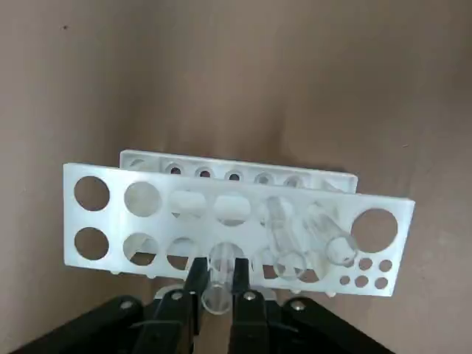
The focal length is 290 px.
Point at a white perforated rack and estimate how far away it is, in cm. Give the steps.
Location: (199, 231)
Edge pixels: (64, 215), (402, 249)
Apparent span = √((402 − 64)² + (249 − 215)²) = 340 px
Actual span ≈ 21.9 cm
Depth = focal length × actual span / apparent span = 290 × 21.9 / 340 = 18.7 cm
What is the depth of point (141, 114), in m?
0.260
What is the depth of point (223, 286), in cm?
13.1
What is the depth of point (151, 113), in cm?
26.0
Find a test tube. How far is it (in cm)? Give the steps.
Location: (289, 258)
Edge pixels: (273, 197), (293, 279)
Apparent span = √((293 − 273)² + (279 − 197)²) = 84 px
Actual span ≈ 5.4 cm
Depth = focal length × actual span / apparent span = 290 × 5.4 / 84 = 18.6 cm
